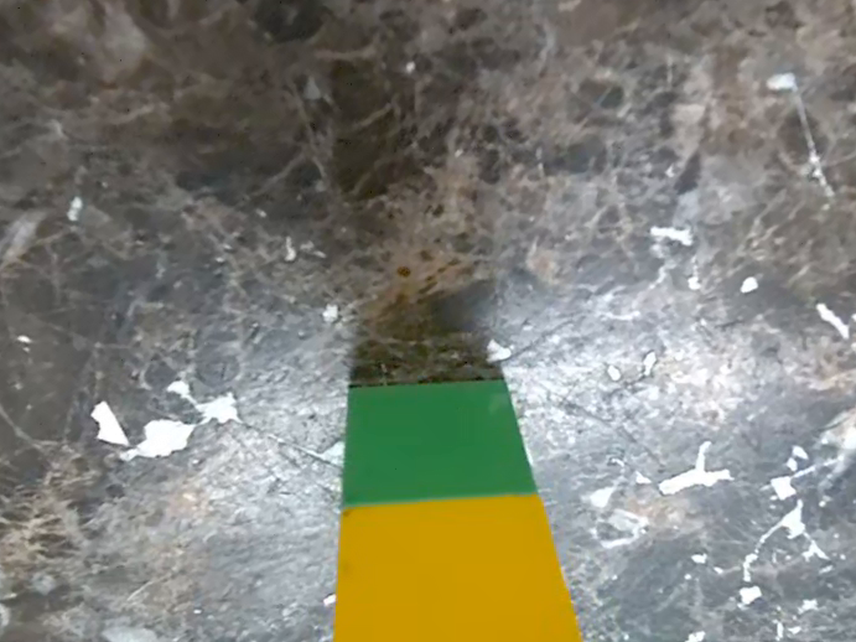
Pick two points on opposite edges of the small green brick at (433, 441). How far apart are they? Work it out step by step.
Real span ≈ 3.1 cm
Opposite edges: (343, 448), (521, 435)
Span in the image = √((521 − 343)² + (448 − 435)²) = 178 px
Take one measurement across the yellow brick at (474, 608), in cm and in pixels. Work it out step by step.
Real span ≈ 3.2 cm
Opposite edges: (335, 617), (570, 603)
Span in the image = √((570 − 335)² + (617 − 603)²) = 235 px
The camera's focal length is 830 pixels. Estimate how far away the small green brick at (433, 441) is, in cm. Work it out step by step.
Depth = focal length × real span / span in the image = 830 × 3.1 / 178 = 14.5 cm
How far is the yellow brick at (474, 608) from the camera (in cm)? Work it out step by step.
Depth = focal length × real span / span in the image = 830 × 3.2 / 235 = 11.3 cm
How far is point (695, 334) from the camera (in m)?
0.169
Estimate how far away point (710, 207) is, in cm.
15.9
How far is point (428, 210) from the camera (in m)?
0.152
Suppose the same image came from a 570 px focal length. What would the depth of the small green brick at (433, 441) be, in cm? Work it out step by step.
Depth = focal length × real span / span in the image = 570 × 3.1 / 178 = 9.9 cm
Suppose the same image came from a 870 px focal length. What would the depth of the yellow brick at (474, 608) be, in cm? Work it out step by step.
Depth = focal length × real span / span in the image = 870 × 3.2 / 235 = 11.8 cm
